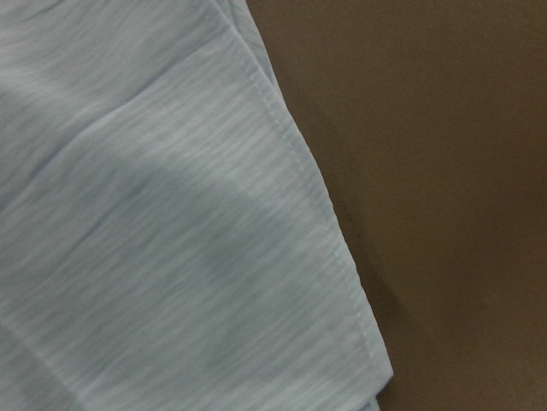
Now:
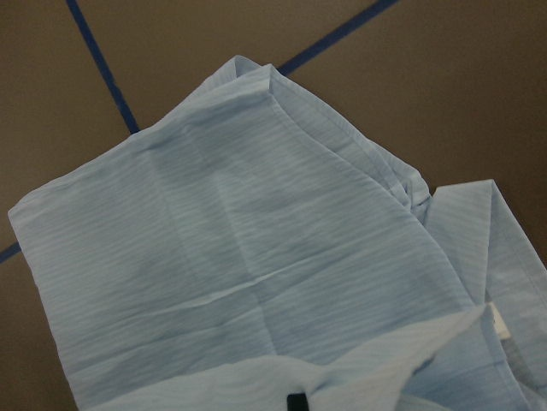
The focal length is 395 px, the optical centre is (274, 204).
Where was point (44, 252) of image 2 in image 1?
out of view
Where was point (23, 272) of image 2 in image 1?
out of view
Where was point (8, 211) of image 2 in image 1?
out of view
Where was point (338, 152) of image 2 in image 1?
out of view
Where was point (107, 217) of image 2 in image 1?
out of view
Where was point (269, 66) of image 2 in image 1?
out of view
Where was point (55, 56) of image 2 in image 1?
out of view
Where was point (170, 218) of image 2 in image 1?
out of view
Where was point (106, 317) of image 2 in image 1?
out of view
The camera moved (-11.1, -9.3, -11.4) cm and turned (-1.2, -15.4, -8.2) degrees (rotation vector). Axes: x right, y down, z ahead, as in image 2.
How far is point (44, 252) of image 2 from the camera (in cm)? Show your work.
Same point in image 1: out of view, so can't triangulate
Depth ≈ 37.4 cm
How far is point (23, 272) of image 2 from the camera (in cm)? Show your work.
Same point in image 1: out of view, so can't triangulate
Depth ≈ 38.2 cm
